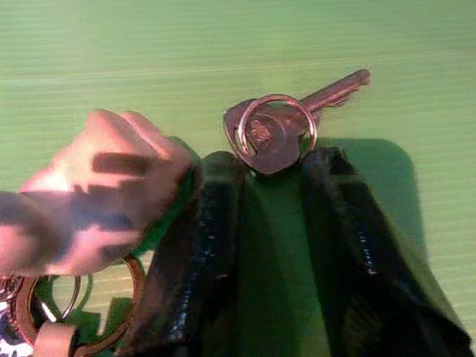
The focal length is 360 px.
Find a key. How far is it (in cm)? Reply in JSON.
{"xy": [271, 127], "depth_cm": 10.3}
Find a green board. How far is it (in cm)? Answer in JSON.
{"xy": [226, 7], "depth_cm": 13.0}
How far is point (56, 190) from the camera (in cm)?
8.0
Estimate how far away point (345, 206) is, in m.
0.069
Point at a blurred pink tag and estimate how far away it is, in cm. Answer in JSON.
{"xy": [84, 195], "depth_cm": 8.0}
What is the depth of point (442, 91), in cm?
12.2
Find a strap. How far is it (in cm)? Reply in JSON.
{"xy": [50, 336], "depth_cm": 8.3}
